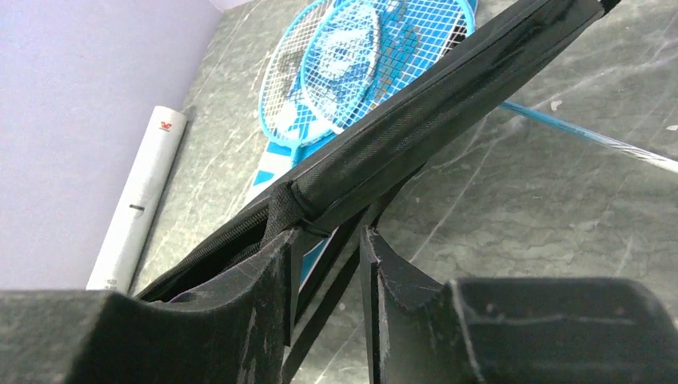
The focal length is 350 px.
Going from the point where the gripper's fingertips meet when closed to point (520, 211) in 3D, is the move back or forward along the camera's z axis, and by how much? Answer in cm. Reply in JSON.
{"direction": "forward", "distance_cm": 12.7}

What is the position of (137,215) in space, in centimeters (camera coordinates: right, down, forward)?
(-39.6, 4.8, 65.5)

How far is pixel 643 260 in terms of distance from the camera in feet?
0.724

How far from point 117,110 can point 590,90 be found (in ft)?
2.689

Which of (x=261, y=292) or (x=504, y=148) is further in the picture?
(x=504, y=148)

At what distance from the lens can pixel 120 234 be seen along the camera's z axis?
0.641 meters

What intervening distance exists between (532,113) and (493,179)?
0.211 ft

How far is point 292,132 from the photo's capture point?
0.471m

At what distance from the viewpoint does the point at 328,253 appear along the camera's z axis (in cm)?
37.7

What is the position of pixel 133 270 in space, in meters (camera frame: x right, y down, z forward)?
(-0.405, 0.153, 0.656)

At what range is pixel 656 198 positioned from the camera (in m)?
0.226

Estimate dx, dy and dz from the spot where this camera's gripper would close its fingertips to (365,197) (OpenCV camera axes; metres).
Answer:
(0.015, -0.016, 0.013)

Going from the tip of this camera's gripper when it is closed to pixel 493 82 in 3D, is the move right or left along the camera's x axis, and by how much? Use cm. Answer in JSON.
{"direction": "right", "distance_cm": 7.5}

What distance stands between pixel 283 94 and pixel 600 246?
0.415 m

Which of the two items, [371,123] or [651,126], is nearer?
[371,123]

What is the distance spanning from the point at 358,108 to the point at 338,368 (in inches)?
10.97

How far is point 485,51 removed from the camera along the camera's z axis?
15.5 cm

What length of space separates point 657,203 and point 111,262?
2.510ft

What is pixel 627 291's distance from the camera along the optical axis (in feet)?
0.114

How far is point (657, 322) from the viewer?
0.032 metres

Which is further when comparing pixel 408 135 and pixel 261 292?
pixel 408 135

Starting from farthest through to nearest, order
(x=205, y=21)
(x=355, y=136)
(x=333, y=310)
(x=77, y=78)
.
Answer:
(x=205, y=21) > (x=77, y=78) > (x=333, y=310) > (x=355, y=136)

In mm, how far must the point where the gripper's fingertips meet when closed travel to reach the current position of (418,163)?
54

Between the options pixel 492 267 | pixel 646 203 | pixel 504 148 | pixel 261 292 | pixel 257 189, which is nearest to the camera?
pixel 261 292

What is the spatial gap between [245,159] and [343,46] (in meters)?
0.228

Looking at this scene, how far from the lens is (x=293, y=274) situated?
129mm

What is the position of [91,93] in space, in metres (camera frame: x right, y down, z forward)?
(-0.510, -0.195, 0.690)
